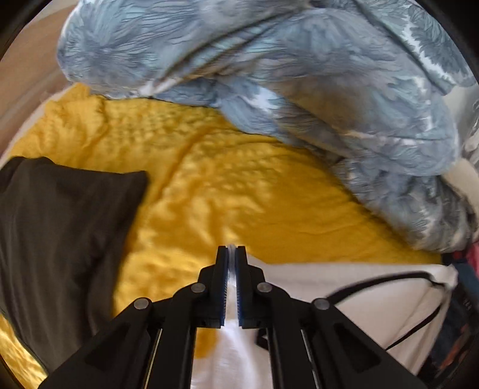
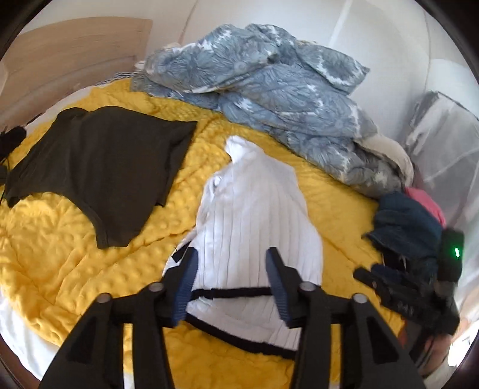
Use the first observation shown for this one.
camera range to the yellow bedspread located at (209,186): 21 centimeters
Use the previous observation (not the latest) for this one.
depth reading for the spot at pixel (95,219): 14 centimeters
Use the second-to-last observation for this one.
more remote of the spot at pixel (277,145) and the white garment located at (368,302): The spot at pixel (277,145)
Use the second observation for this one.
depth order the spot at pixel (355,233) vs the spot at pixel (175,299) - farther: The spot at pixel (355,233)
